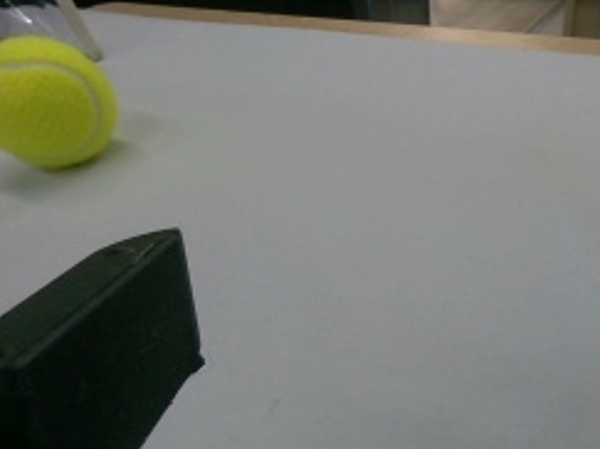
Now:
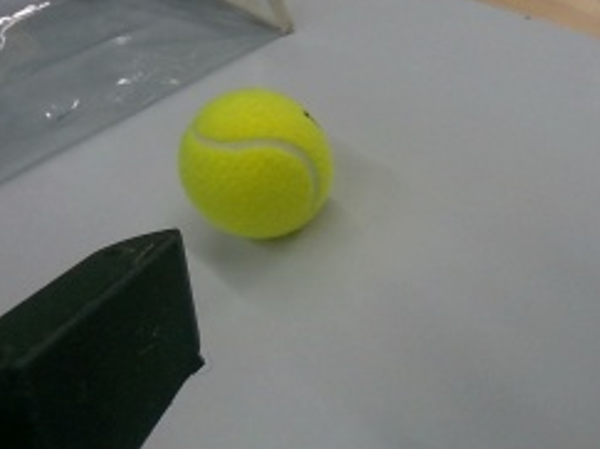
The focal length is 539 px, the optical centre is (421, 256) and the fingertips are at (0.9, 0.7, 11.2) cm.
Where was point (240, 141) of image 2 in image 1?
[18, 63]
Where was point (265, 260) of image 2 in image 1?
[53, 182]
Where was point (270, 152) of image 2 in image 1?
[46, 70]
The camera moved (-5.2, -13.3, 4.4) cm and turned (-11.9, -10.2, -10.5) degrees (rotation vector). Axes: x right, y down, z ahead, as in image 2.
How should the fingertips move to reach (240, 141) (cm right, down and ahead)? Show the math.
Match in image 1: (18, 63)
Lens distortion: small
With the camera's turn undone = (18, 63) rotated by (11.9, 10.2, 10.5) degrees = (167, -111)
Parallax in y = -111 - 141 = -252 px
Pixels from centre = -111 - 256 = -367 px
Depth = (focal length × move down - pixels from centre × move ahead) / parallax = (539 × (-13.3) - (-367) × 4.4) / (-252) = (-7168.7 - (-1614.8)) / (-252) = -5553.9 / (-252) = 22.0 cm
Right of the camera = (x - centre x) × depth / focal length = (240 - 421) × 22.0 / 539 = -7.4 cm
Down from the camera = (y - centre y) × depth / focal length = (141 - 256) × 22.0 / 539 = -4.7 cm
Offset = (right, down, depth) - fingertips = (-7.4, -4.7, 22.0) - (0.9, 0.7, 11.2) = (-8.3, -5.4, 10.8) cm
Is that point where the fingertips would close? no
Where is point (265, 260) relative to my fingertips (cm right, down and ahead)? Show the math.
Match in image 1: (53, 182)
Lens distortion: small
With the camera's turn undone = (53, 182) rotated by (11.9, 10.2, 10.5) degrees = (190, 20)
Parallax in y = 20 - 260 = -240 px
Pixels from centre = 20 - 256 = -236 px
Depth = (focal length × move down - pixels from centre × move ahead) / parallax = (539 × (-13.3) - (-236) × 4.4) / (-240) = (-7168.7 - (-1038.4)) / (-240) = -6130.3 / (-240) = 25.5 cm
Right of the camera = (x - centre x) × depth / focal length = (265 - 421) × 25.5 / 539 = -7.4 cm
Down from the camera = (y - centre y) × depth / focal length = (260 - 256) × 25.5 / 539 = 0.2 cm
Offset = (right, down, depth) - fingertips = (-7.4, 0.2, 25.5) - (0.9, 0.7, 11.2) = (-8.3, -0.5, 14.3) cm
Is that point where the fingertips would close? no
